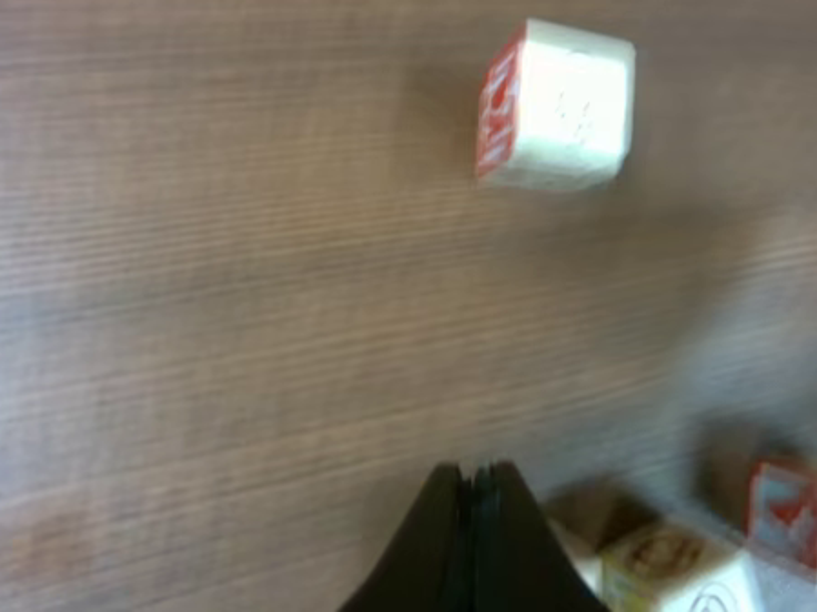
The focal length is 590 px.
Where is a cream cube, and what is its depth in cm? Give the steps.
Location: (674, 569)
Opposite edges: (605, 566), (750, 566)
Size in the image = 750 - 605 = 145 px
Physical size ≈ 3.8 cm
Distance = focal length * physical size / size in the image = 590 * 3.8 / 145 = 15.5 cm
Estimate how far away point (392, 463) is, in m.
0.156
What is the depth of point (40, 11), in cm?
13.4
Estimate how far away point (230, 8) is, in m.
0.146
